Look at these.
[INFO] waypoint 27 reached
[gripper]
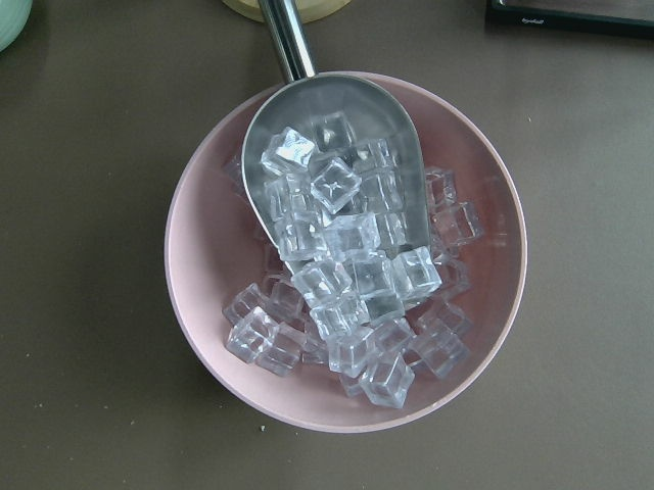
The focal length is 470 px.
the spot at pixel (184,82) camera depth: 14.8 in
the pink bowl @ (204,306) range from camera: 11.4 in
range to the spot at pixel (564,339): 13.6 in
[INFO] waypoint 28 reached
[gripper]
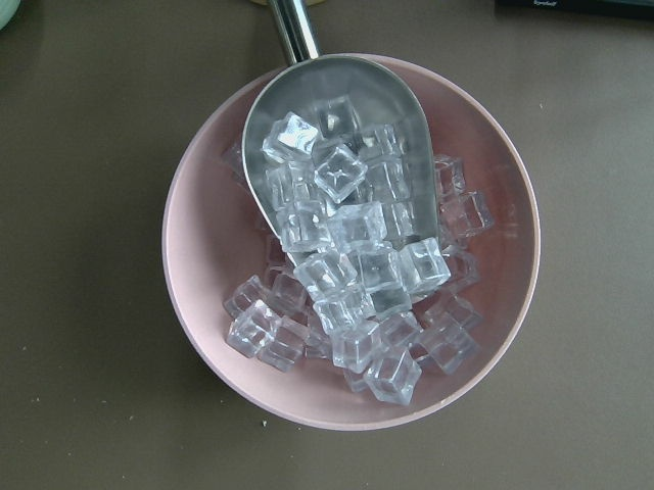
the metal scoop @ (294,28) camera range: 9.3 in
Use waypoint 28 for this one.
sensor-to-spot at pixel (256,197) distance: 10.0 in
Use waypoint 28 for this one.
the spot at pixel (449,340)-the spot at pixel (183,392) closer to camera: the spot at pixel (449,340)
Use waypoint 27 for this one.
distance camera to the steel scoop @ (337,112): 10.6 in
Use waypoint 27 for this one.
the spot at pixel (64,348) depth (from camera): 14.3 in
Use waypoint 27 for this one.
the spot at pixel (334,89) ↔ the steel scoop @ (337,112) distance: 0.6 in
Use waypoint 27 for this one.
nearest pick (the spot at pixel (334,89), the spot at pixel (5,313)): the spot at pixel (334,89)
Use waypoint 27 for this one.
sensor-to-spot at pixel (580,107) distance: 14.1 in
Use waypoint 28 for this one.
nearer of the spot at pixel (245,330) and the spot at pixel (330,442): the spot at pixel (245,330)
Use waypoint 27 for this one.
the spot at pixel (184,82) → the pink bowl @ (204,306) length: 7.6 in
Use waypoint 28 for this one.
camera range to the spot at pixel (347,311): 10.0 in
